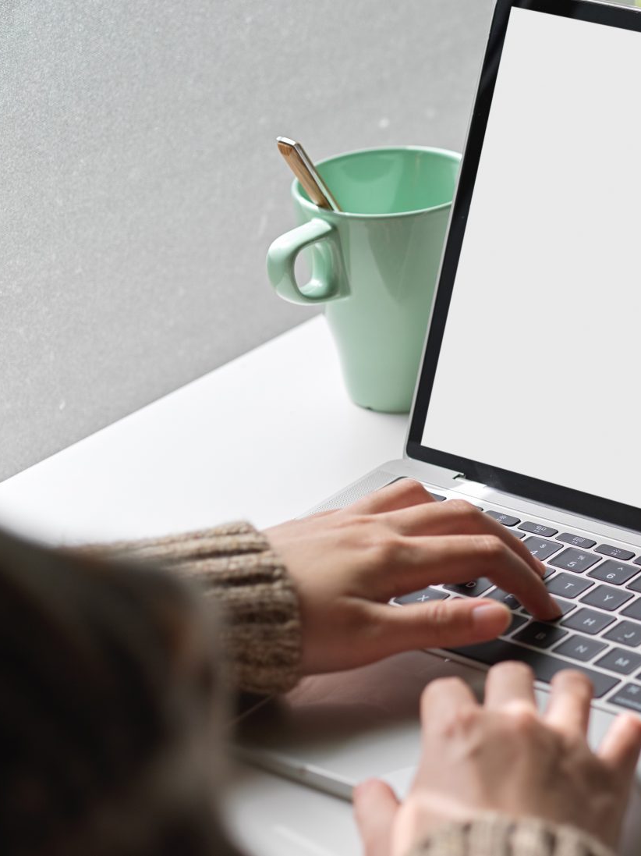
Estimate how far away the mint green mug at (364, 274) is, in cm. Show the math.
Opposite edges: (378, 147), (378, 412)
Physical size ≈ 10.5 cm
Apparent size = 412 - 147 = 265 px
Focal length ≈ 3860 px
Depth = focal length · physical size / apparent size = 3860 · 10.5 / 265 = 152.9 cm
